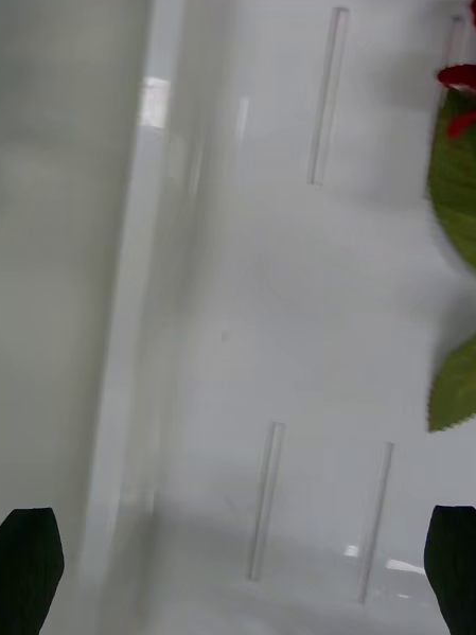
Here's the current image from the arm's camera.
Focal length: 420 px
The distance between the lens and the spot at pixel x=393, y=618 is 181 mm.
Measured from the camera, the closer of the spot at pixel x=121, y=445 and the spot at pixel x=74, y=319 is the spot at pixel x=121, y=445.
Along the camera's viewing axis, the spot at pixel x=306, y=146 is 177 mm out.
In this image, the depth of the spot at pixel x=318, y=525 is roughly 182 mm.
As far as I can tell, the spot at pixel x=274, y=314 is 181 mm from the camera.
The distance between the lens and the spot at pixel x=205, y=182 is 183 mm.
